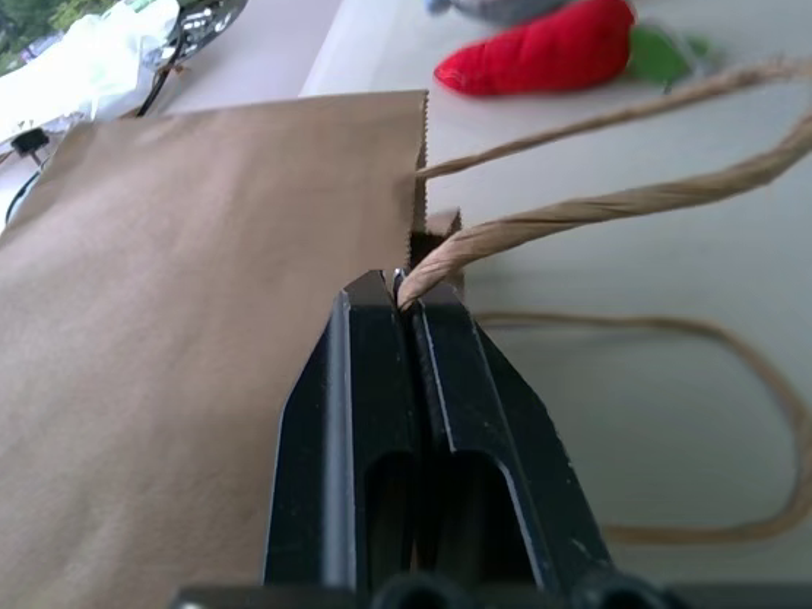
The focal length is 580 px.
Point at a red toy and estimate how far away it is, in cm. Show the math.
Location: (576, 47)
Edges: (466, 93), (632, 25)
Apparent size = √((632 − 466)² + (93 − 25)²) = 179 px
Actual size ≈ 7.9 cm
Depth = focal length × actual size ÷ apparent size = 580 × 7.9 ÷ 179 = 25.6 cm
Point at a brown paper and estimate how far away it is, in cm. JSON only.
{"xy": [76, 437], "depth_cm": 12.5}
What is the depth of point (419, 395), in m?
0.07
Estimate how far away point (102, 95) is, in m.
0.51
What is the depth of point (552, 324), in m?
0.18
